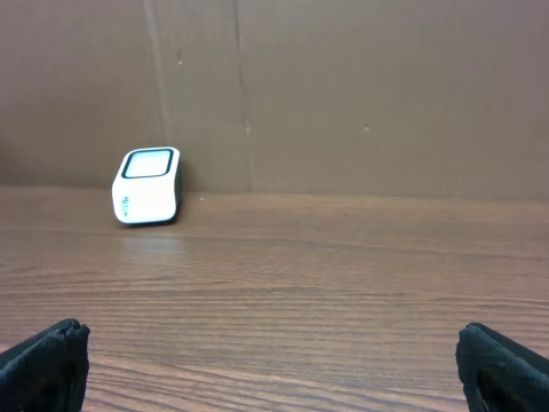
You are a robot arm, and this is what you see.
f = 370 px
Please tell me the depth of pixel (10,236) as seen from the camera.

around 55.3 cm

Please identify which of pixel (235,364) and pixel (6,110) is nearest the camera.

pixel (235,364)

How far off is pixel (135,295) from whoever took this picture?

around 41.1 cm

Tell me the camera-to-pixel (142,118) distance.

around 64.4 cm

